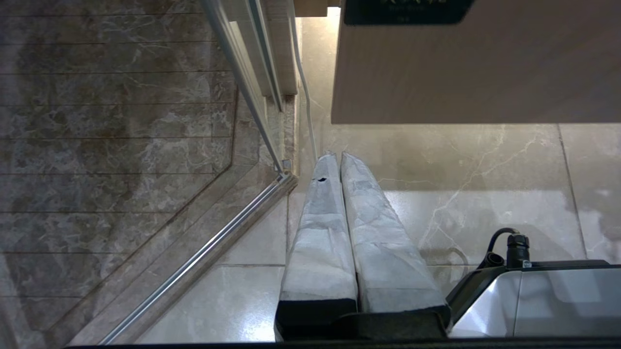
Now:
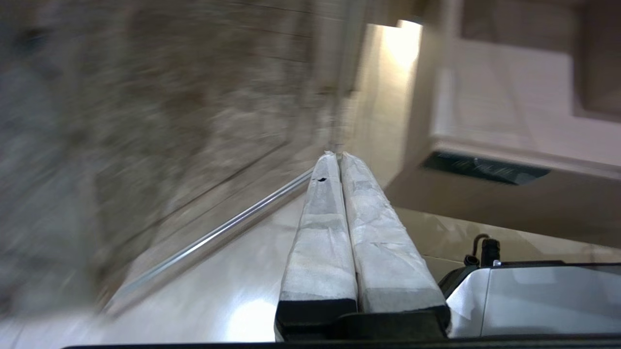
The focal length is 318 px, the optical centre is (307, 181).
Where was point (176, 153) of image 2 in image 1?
[102, 204]
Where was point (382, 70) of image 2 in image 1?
[321, 64]
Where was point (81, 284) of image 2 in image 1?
out of view
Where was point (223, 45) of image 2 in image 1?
[137, 67]
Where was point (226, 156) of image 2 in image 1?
[161, 197]
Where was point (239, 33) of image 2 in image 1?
[153, 50]
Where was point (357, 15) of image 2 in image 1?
[267, 14]
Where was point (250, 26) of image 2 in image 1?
[163, 40]
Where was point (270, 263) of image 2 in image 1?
[232, 310]
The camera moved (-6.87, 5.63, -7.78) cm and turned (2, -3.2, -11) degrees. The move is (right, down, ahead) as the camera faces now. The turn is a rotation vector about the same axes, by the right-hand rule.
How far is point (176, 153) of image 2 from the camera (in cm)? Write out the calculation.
Match in image 1: (102, 204)
Lens distortion: small
Corrected for the turn = (102, 204) rotated by (-2, 3.2, 11) degrees = (124, 178)
Disparity in x = 124 - 176 = -52 px
Pixels from centre = 124 - 307 = -183 px
Depth = (focal length * move right - pixels from centre * move ahead) / disparity = (318 * (-6.87) - (-183) * (-7.78)) / (-52) = (-2184.66 - 1423.74) / (-52) = -3608.4 / (-52) = 69.4 cm
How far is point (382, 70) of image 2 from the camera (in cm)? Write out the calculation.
Match in image 1: (321, 64)
Lens distortion: small
Corrected for the turn = (321, 64) rotated by (-2, 3.2, 11) degrees = (359, 82)
Disparity in x = 359 - 382 = -23 px
Pixels from centre = 359 - 307 = 52 px
Depth = (focal length * move right - pixels from centre * move ahead) / disparity = (318 * (-6.87) - 52 * (-7.78)) / (-23) = (-2184.66 - (-404.56)) / (-23) = -1780.1 / (-23) = 77.4 cm
